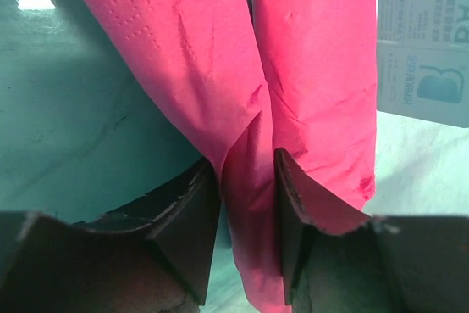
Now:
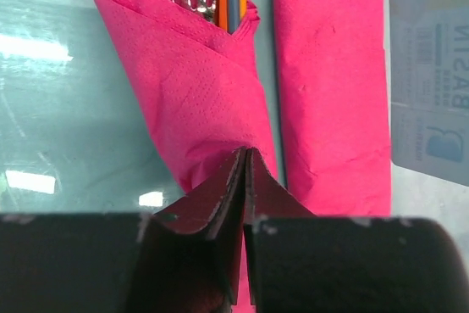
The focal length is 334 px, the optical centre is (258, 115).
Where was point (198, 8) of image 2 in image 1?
out of view
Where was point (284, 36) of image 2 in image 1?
out of view
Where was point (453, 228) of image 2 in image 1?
[402, 155]
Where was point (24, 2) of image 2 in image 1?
out of view
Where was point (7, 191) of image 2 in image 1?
out of view
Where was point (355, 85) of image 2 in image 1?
[349, 11]
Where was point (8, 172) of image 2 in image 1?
out of view
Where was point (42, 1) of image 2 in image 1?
out of view
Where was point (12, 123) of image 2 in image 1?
out of view
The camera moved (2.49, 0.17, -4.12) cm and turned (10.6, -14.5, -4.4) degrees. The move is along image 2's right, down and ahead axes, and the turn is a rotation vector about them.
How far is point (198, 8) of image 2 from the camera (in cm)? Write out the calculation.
Same point in image 1: out of view, so can't triangulate
Depth ≈ 14.5 cm
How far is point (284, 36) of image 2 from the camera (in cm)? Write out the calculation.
Same point in image 1: out of view, so can't triangulate
Depth ≈ 16.5 cm
